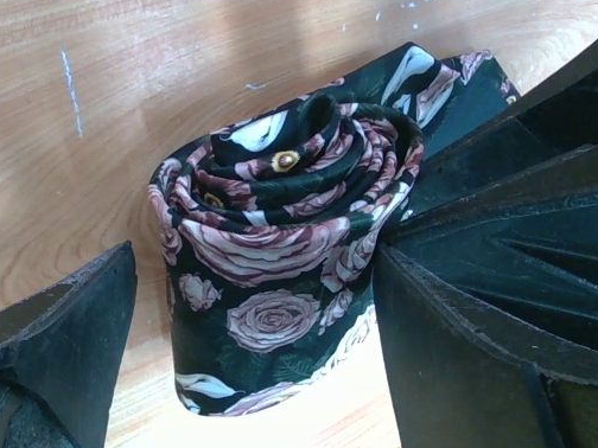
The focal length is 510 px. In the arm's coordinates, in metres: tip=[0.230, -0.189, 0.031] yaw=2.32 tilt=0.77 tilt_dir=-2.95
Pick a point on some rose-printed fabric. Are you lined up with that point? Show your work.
Rose-printed fabric: at (280, 192)
Going straight down, the gripper lands at: (254, 256)
Offset right in the image: about -0.004 m
Offset up in the image: about 0.024 m
Image right, in the arm's axes = (cos(yaw), sin(yaw)) = (cos(2.32), sin(2.32)) = (-0.681, 0.732)
Image up, in the arm's axes = (-sin(yaw), cos(yaw)) = (-0.732, -0.681)
Move = offset right * image right + offset up * image up = -0.004 * (-0.681, 0.732) + 0.024 * (-0.732, -0.681) = (-0.015, -0.019) m
Target = tip + move = (0.230, -0.189) + (-0.015, -0.019) = (0.215, -0.208) m
Distance to move = sqrt((-0.015)^2 + (-0.019)^2) = 0.024 m
Lined up (within 0.02 m)? 0.024 >= 0.02, so no
